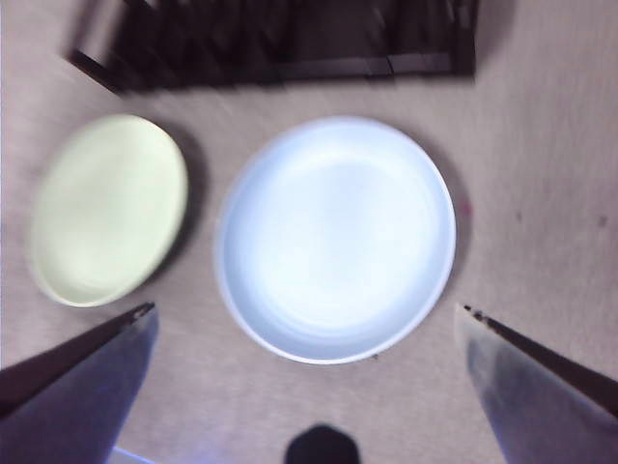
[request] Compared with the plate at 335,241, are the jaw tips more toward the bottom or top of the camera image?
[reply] Bottom.
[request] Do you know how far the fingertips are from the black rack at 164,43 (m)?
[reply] About 0.403m.
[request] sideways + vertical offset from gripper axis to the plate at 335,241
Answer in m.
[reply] Right 0.017m, down 0.070m.
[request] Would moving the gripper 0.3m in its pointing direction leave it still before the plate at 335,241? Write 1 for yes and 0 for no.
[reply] 0
